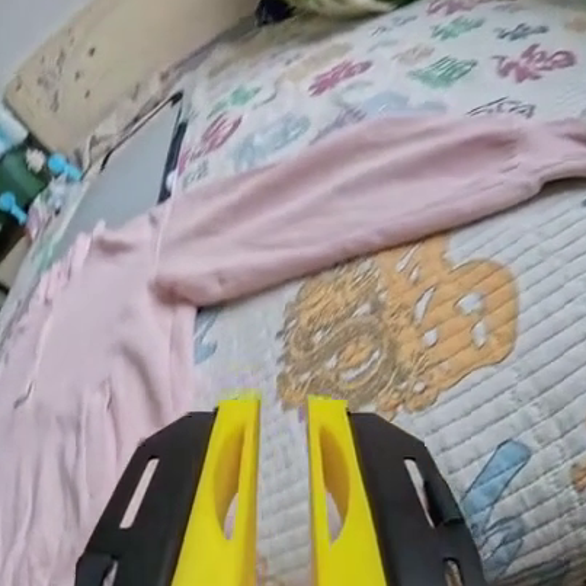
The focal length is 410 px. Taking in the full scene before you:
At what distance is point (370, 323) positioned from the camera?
372 millimetres

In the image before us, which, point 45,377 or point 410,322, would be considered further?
point 45,377

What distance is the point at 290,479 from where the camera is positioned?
0.31 m

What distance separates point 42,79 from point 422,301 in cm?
281.9

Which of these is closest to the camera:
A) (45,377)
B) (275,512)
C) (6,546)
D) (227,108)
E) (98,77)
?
(275,512)

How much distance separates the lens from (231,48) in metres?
1.91

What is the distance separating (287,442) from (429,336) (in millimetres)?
152

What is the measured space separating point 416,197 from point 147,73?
2.44 metres

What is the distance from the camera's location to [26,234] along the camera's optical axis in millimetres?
2195

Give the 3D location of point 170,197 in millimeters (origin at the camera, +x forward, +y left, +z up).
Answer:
(857, 254, 211)

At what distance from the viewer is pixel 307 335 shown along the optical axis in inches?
15.94

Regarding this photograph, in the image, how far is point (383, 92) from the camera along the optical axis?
70.4 cm

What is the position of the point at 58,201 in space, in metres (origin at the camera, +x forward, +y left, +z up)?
(1.908, 1.165, 0.524)

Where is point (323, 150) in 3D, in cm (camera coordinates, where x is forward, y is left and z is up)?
(56.9, -4.2, 20.0)

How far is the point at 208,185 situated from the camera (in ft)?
2.38

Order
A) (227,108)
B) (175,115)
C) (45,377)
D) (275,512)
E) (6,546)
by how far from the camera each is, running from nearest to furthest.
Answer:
(275,512) → (6,546) → (45,377) → (227,108) → (175,115)

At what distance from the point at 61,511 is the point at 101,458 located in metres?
0.10

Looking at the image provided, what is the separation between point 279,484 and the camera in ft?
1.03

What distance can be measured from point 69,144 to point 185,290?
247.3 centimetres

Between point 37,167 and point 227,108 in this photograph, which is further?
point 37,167

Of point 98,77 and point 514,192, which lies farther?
point 98,77

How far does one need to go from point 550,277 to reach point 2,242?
9.553 feet

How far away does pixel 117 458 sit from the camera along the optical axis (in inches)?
15.51
